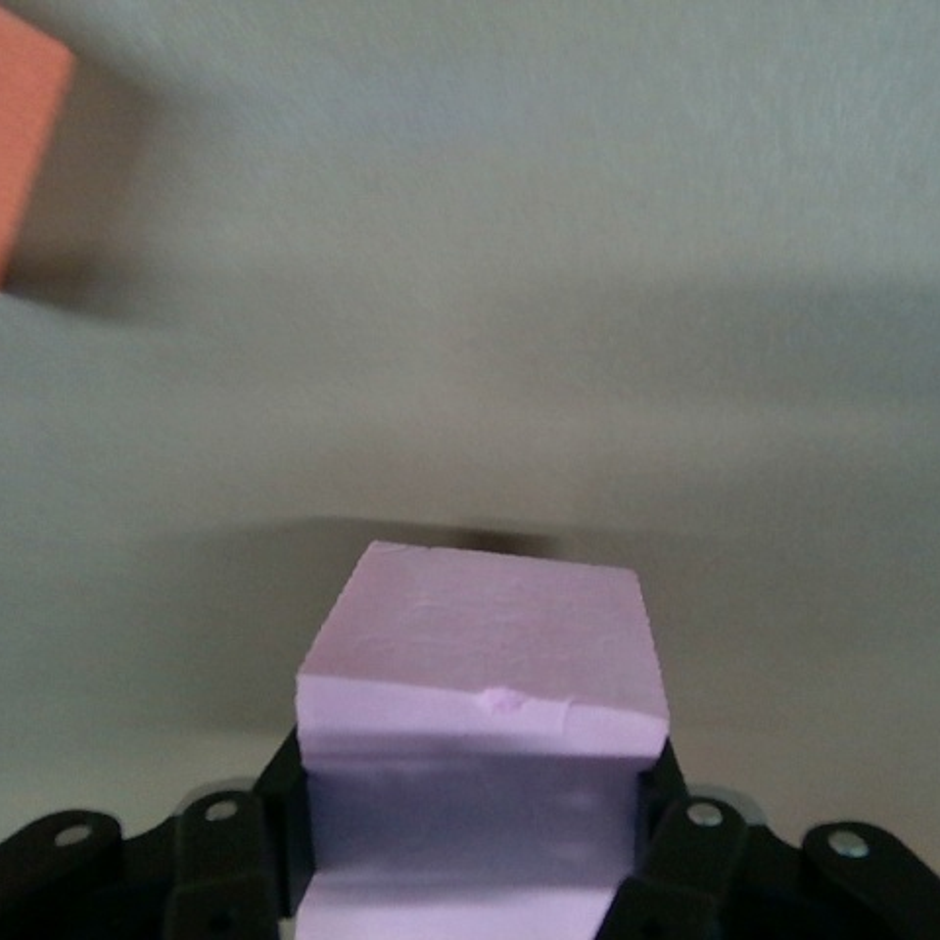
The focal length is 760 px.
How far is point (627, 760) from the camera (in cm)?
13.2
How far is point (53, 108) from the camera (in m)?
0.168
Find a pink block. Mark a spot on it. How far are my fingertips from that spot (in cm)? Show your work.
Where the fingertips would meet: pixel (483, 765), depth ≈ 16.4 cm
Pink block: pixel (482, 713), depth ≈ 12.8 cm
Forward = object depth − fingertip depth = 12.8 − 16.4 = -3.6 cm
Right of the fingertips ≈ 0.2 cm
Down from the fingertips ≈ -2.2 cm
Straight-line distance = √(forward² + right² + down²) = √((-3.6)² + 0.2² + (-2.2)²) = 4.2 cm
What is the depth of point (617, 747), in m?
0.131
